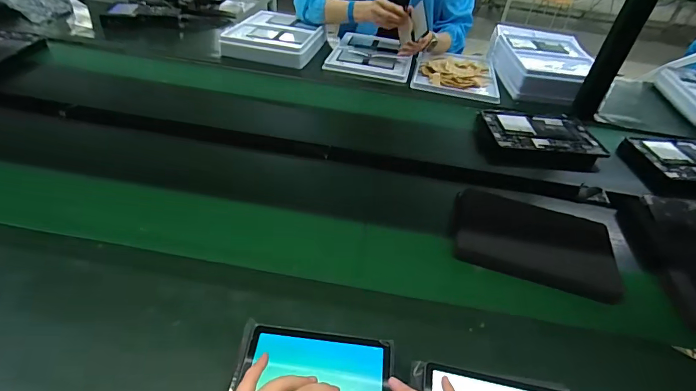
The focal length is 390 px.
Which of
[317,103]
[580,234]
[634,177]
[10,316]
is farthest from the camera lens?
[317,103]

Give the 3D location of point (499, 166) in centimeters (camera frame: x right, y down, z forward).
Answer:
(35.3, -6.8, 90.3)

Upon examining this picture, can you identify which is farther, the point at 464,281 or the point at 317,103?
the point at 317,103

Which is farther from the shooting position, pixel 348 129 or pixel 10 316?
pixel 348 129

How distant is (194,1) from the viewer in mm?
1403

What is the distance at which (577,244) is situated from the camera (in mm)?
636

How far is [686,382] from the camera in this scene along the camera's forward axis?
1.728ft

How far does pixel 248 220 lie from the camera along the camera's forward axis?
0.69 metres

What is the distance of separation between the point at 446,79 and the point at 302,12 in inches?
20.19

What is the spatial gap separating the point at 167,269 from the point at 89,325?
11.2cm

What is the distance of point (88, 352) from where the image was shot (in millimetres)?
465

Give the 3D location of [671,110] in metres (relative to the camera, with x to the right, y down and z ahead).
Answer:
(1.004, -0.262, 1.197)

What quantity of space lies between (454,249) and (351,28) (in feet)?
3.31

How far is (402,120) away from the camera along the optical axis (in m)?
1.01

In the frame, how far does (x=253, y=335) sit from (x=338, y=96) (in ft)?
2.45

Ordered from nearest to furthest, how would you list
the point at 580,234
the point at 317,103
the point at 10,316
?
the point at 10,316 → the point at 580,234 → the point at 317,103

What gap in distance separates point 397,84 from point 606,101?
591 millimetres

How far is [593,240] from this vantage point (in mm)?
638

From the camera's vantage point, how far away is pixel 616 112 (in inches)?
42.18

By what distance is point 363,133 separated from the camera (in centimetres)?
105.4

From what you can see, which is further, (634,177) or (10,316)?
(634,177)

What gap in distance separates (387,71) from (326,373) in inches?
32.44

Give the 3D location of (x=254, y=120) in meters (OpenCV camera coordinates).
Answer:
(-0.253, -0.203, 1.042)
